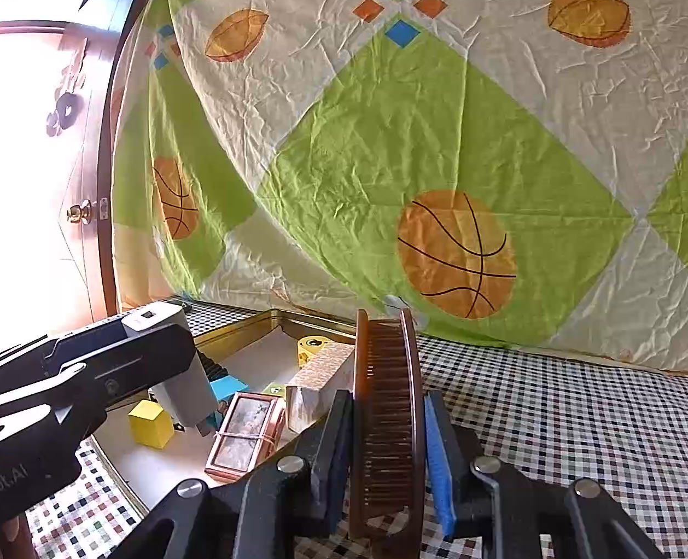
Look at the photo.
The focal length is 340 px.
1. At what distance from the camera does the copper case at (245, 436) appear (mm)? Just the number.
205
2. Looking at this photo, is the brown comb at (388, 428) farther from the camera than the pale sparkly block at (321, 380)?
No.
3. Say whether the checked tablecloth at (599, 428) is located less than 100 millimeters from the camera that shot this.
No.
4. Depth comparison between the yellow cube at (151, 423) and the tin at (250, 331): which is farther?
tin
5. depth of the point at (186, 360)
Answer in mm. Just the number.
113
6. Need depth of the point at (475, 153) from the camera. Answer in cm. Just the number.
36.5
